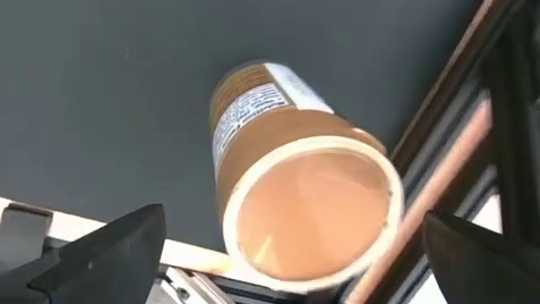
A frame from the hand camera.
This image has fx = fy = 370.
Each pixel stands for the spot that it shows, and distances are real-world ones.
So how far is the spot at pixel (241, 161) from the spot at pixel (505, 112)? The distance of the spot at pixel (241, 161) from the spot at pixel (505, 112) is about 14.4 cm.
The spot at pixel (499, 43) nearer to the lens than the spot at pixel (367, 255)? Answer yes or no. no
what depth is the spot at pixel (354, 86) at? Measured from the camera, the spot at pixel (354, 86) is 21.7 cm away.
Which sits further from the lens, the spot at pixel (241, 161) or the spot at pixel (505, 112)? Between the spot at pixel (505, 112) and the spot at pixel (241, 161), the more distant from the lens is the spot at pixel (505, 112).
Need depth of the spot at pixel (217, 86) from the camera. The camera is separated from the spot at pixel (217, 86) by 20.2 cm.
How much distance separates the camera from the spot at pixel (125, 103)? The distance between the lens and the spot at pixel (125, 103) is 19.8 cm.
